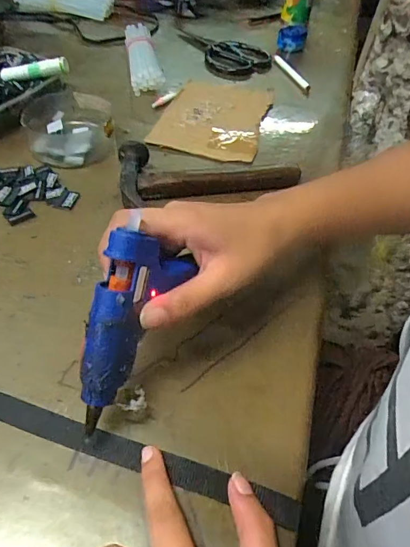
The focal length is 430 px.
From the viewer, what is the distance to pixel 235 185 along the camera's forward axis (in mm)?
436

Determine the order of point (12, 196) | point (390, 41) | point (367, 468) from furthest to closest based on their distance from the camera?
point (390, 41) > point (12, 196) > point (367, 468)

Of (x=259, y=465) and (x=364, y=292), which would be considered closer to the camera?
(x=259, y=465)

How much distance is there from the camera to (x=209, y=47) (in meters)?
0.690

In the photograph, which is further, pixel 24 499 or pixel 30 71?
pixel 30 71

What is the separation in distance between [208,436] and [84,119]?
0.417 meters

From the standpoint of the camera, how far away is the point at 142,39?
2.070 ft

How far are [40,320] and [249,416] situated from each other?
6.71 inches

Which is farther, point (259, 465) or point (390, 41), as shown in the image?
point (390, 41)

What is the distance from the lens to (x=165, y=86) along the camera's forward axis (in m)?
0.574

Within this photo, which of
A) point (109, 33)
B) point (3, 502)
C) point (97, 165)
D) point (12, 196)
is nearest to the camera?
point (3, 502)

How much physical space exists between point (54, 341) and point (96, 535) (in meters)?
0.131

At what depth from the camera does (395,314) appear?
0.759m

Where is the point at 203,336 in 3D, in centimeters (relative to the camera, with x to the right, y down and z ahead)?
(-0.2, 4.7, 32.5)

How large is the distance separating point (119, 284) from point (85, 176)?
0.814ft

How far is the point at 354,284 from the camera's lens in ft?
2.400

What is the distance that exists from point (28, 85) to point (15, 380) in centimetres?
39.6

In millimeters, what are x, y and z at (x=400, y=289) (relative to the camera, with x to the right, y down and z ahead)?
(318, 26, 716)

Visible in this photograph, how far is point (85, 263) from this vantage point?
364 mm

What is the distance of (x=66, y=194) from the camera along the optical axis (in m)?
0.421

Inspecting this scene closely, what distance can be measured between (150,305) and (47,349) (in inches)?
4.38

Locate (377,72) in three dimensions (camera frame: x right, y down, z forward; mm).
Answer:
(218, -255, 545)

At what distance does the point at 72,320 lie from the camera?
32.5cm
